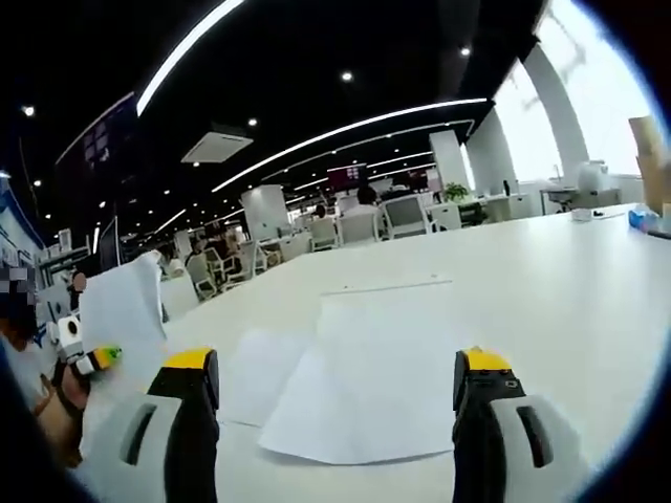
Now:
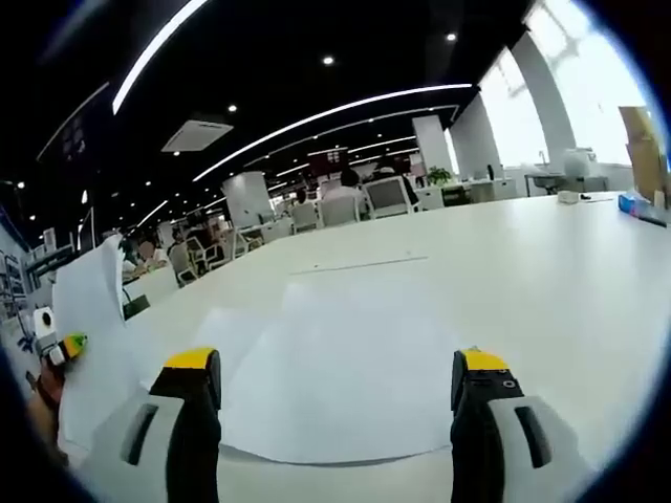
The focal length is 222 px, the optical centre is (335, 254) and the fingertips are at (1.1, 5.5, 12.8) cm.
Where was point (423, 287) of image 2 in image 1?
[448, 309]
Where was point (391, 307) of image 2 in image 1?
[422, 328]
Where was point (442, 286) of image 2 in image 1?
[466, 307]
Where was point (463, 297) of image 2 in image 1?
[485, 317]
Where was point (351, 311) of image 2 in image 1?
[386, 332]
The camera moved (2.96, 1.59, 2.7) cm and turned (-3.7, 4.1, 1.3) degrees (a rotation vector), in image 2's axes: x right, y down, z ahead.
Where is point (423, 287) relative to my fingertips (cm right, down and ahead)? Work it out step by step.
In image 1: (448, 309)
Lens distortion: too large to triangulate
Estimated depth ≈ 28.2 cm
Right of the camera ≈ 11.8 cm
Down from the camera ≈ 4.5 cm
Offset = (right, down, depth) − fingertips = (11.8, 4.5, 28.2) − (1.1, 5.5, 12.8) = (10.7, -1.0, 15.4) cm
Would closing now pinch that exact spot? no
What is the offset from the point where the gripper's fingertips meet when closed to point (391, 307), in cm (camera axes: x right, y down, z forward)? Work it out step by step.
In image 1: (422, 328)
Lens distortion: too large to triangulate
Estimated depth ≈ 25.7 cm
Right of the camera ≈ 6.7 cm
Down from the camera ≈ 6.4 cm
Offset = (right, down, depth) − fingertips = (6.7, 6.4, 25.7) − (1.1, 5.5, 12.8) = (5.6, 0.9, 12.9) cm
Would closing now pinch that exact spot? no
